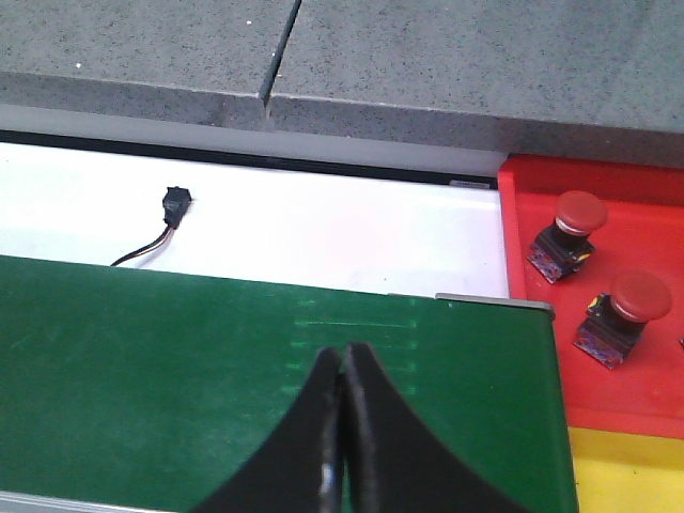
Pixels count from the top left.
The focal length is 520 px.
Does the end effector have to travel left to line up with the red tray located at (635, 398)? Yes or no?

No.

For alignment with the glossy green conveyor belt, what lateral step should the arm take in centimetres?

12.0 cm left.

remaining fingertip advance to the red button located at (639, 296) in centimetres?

21.7 cm.

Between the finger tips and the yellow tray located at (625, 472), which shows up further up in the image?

The finger tips.

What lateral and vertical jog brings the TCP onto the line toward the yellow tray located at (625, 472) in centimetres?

18.7 cm right, 19.6 cm down.

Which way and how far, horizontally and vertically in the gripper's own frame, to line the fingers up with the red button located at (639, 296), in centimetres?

19.2 cm right, 8.3 cm down.

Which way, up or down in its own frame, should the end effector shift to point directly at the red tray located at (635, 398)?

Down.

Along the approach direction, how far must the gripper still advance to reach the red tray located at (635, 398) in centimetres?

22.4 cm.

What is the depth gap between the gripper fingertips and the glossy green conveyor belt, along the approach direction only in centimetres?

17.1 cm.

